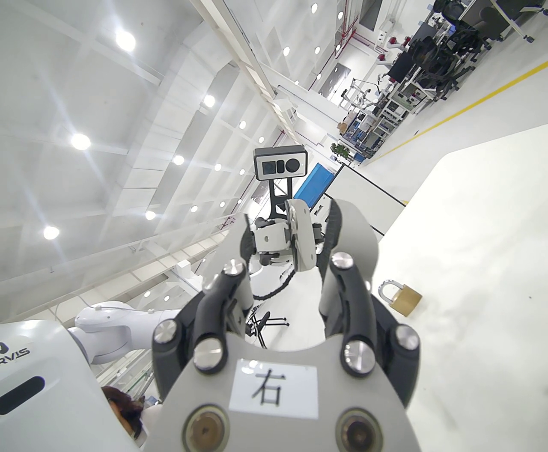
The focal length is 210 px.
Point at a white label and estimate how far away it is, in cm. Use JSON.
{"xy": [263, 388], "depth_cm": 5.0}
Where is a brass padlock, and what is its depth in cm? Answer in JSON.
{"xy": [406, 298], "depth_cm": 32.3}
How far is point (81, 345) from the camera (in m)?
0.382
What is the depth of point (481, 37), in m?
2.772
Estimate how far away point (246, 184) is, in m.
6.720
